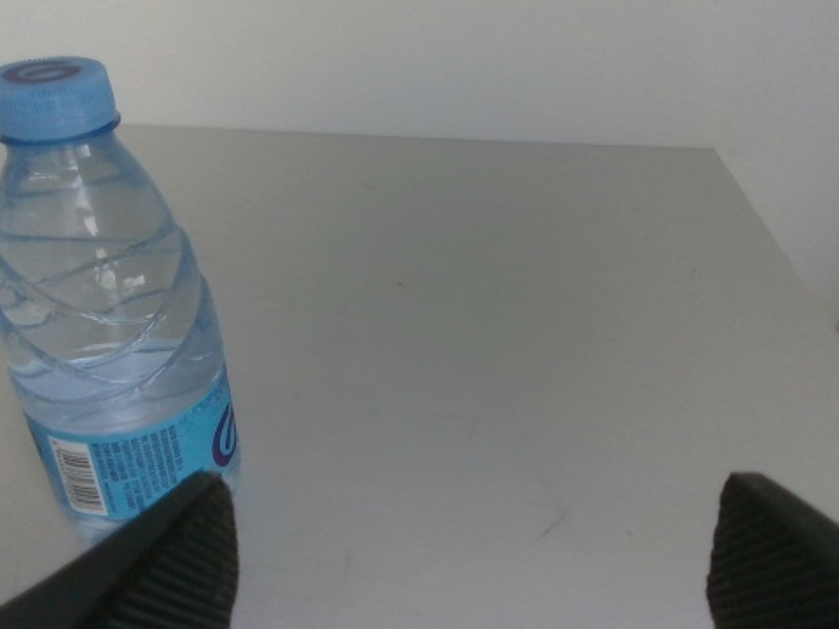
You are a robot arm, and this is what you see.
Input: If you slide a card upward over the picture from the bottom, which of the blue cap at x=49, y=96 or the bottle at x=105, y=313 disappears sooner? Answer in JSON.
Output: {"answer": "the bottle"}
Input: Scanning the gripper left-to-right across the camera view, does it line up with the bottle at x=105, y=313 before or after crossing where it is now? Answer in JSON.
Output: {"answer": "before"}
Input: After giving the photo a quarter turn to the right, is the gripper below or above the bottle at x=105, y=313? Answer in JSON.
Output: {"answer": "below"}
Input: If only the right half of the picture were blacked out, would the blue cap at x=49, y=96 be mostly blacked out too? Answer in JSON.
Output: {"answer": "no"}
